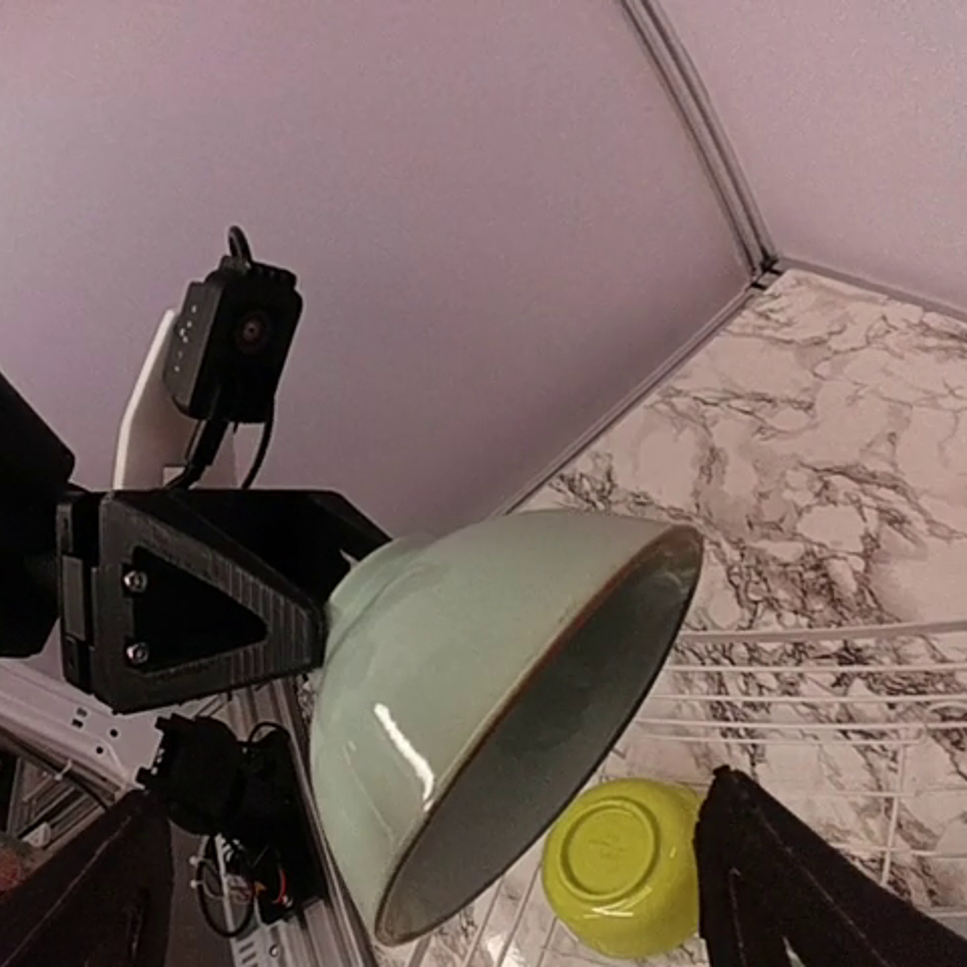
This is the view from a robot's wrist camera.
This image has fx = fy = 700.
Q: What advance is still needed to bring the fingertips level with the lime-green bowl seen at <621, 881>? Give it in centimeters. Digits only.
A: 12.4
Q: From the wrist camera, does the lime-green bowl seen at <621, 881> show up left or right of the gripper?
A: right
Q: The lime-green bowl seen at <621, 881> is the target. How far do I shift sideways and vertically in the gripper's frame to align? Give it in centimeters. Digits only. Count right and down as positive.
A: [10.2, 23.3]
